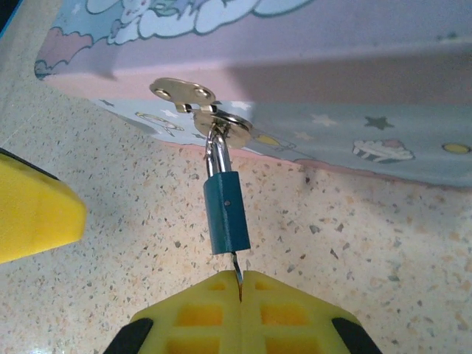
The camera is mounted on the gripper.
Input: Measure the width of the small blue silver-shackled padlock at 222,188 from the image. Use cm. No need to be exact.
Output: about 1 centimetre
Input: The small blue silver-shackled padlock at 222,188 — how long is it (cm)? No need to be exact.
Output: about 4 centimetres
